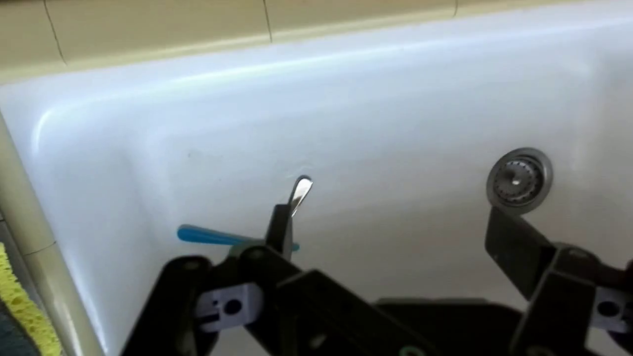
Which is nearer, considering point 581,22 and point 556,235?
point 581,22

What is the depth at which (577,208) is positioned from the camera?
588 mm

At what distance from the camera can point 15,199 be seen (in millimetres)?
317

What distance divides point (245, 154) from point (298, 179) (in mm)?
82

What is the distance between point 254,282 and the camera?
110mm

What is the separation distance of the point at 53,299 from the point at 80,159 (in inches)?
5.89

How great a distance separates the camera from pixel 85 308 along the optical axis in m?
0.366

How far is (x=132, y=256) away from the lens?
1.663 feet

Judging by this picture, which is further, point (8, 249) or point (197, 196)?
point (197, 196)

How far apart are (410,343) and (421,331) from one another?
1.5 cm

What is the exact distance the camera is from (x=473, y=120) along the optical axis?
1.712 ft

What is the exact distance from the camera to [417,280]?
59.4 cm

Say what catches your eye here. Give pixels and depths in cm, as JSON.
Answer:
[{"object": "blue utensil", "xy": [207, 234], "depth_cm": 51.5}]

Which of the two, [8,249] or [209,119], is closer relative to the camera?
[8,249]

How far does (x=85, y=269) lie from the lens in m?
0.363

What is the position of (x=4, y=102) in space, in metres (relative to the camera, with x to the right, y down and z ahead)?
(-0.260, -0.063, 0.307)

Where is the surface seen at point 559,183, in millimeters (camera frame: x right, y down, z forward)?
(384, 8, 574)

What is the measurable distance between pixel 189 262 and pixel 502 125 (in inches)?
21.01
